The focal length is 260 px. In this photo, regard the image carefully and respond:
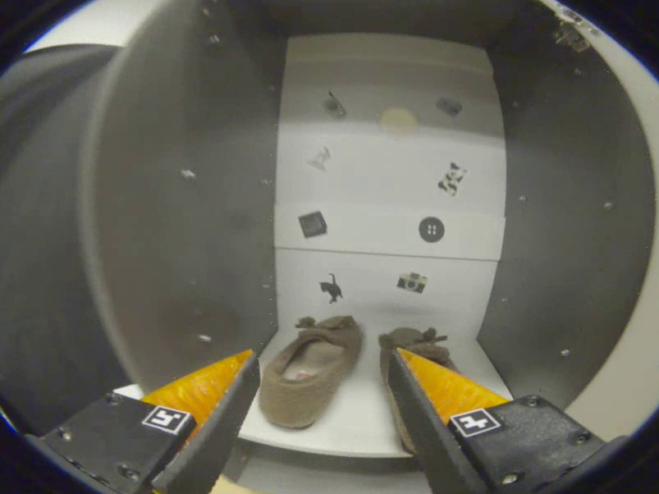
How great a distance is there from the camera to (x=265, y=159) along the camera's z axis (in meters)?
0.320

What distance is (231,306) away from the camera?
0.263 metres

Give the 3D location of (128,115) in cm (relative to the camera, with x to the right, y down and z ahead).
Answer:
(-12.6, -9.7, 10.7)

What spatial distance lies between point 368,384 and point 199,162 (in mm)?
329

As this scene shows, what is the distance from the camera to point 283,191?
37.3 cm

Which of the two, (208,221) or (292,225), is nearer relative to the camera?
(208,221)

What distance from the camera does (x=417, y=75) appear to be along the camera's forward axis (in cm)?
30.2

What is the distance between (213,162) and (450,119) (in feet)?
1.070

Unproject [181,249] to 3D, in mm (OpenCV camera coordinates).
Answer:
(-115, 1, 183)

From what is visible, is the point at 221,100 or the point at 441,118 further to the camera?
the point at 441,118

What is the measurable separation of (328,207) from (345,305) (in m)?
0.171

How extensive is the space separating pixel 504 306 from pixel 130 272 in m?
0.426

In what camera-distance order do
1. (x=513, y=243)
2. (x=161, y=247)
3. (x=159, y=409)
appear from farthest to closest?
(x=513, y=243), (x=161, y=247), (x=159, y=409)

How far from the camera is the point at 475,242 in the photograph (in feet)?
1.138

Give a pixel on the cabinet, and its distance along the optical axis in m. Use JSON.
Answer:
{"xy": [176, 199], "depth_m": 0.172}

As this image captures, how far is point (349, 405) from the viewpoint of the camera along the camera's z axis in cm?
24.1

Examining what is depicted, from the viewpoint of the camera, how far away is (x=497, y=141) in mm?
307

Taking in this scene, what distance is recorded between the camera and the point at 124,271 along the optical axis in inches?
4.98
